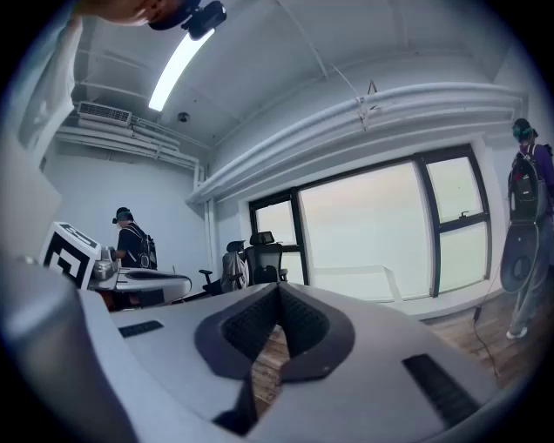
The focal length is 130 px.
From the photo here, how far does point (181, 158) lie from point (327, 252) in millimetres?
3058

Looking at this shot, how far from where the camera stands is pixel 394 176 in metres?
1.262

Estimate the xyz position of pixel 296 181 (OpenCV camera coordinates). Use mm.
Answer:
(272, -557, 1760)

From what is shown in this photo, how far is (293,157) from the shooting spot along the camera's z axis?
1.584 metres

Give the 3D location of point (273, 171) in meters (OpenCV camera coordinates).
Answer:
(-0.046, -0.750, 1.863)

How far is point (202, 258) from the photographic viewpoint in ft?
8.462

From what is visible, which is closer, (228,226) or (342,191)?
(342,191)

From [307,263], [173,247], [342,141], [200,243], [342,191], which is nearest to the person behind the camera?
[342,141]

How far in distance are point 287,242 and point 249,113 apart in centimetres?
239.7

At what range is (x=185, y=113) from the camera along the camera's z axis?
139.1 centimetres

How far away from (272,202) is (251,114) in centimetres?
167.9

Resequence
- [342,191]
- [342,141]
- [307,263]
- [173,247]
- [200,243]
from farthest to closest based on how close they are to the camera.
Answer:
1. [200,243]
2. [173,247]
3. [307,263]
4. [342,191]
5. [342,141]

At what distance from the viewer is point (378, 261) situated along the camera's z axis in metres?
1.374

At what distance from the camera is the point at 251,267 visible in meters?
1.731

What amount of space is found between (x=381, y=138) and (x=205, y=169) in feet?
10.304

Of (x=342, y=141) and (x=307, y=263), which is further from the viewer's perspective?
(x=307, y=263)

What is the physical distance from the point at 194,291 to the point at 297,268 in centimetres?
216.4

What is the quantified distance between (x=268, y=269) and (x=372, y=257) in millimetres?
1355

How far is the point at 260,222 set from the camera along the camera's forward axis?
242.2 cm

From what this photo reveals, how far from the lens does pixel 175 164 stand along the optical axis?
7.416 ft

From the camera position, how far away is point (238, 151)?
6.898ft

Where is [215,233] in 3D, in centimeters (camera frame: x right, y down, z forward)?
(-123.9, 25.1, 250.3)

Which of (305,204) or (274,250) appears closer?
(274,250)
